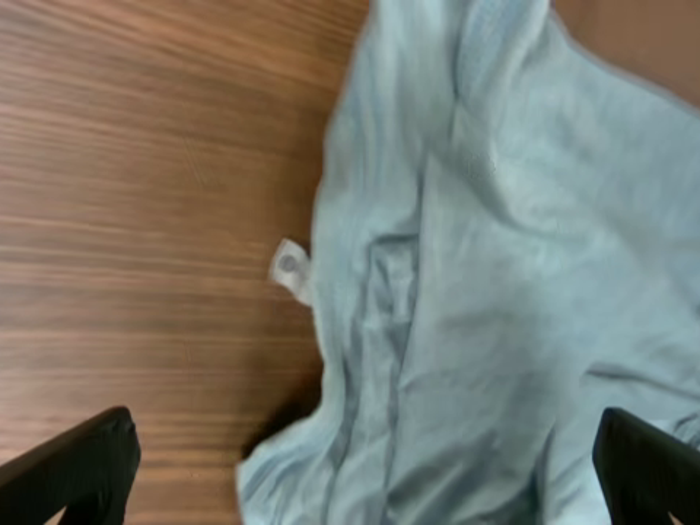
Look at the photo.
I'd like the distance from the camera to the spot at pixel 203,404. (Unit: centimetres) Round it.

About 18 centimetres.

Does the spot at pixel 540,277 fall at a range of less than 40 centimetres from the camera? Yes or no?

Yes

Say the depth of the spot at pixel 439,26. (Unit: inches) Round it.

It's 7 inches away.

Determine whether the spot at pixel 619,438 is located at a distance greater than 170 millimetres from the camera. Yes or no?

No

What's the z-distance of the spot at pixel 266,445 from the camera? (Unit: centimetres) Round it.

19 centimetres or so.

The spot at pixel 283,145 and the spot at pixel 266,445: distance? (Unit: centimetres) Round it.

Looks like 11 centimetres.

